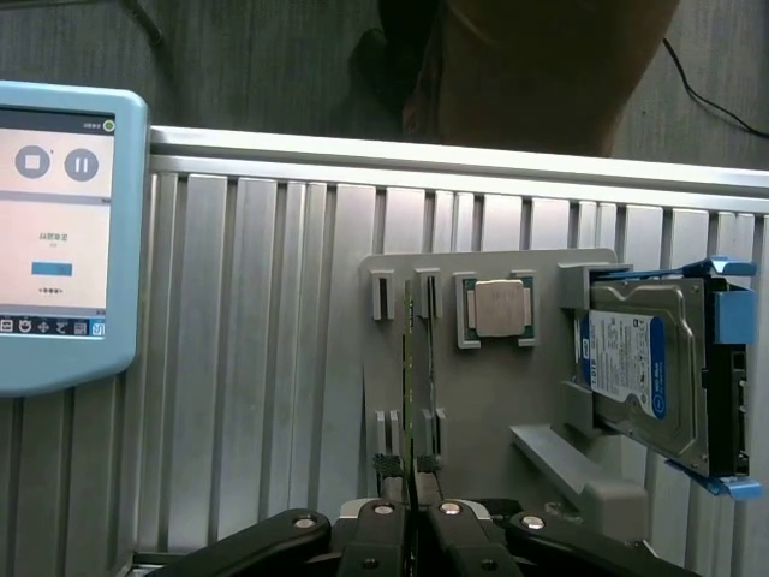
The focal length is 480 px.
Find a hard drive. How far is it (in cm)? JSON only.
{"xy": [666, 379], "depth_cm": 26.2}
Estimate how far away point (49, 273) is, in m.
0.344
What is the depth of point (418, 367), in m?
0.374
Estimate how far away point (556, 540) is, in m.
0.093
